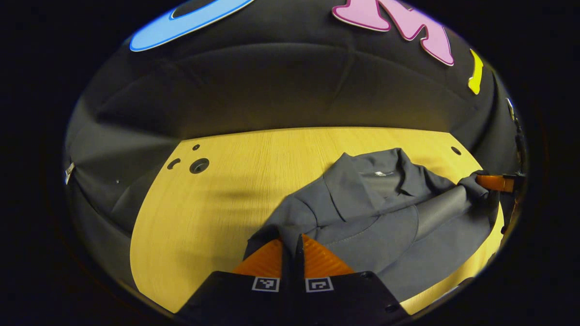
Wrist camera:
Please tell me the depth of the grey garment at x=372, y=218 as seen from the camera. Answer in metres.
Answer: Around 0.190 metres.
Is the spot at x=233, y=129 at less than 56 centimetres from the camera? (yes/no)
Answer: yes
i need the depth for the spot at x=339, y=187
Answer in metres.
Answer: Looks like 0.235 metres.
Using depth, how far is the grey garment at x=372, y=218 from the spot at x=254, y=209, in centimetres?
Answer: Around 18.0 centimetres, point to point.
